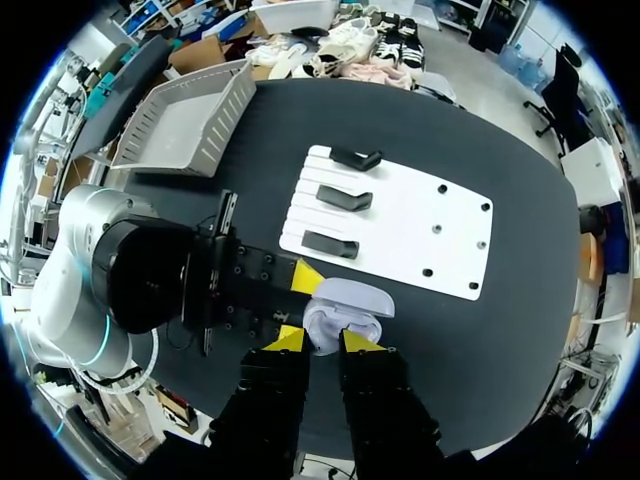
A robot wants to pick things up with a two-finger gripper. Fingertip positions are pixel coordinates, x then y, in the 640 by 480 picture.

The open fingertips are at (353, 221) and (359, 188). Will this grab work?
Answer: Yes

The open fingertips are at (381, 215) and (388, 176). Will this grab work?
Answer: No

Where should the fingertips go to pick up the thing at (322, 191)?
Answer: [[339, 218], [347, 188]]

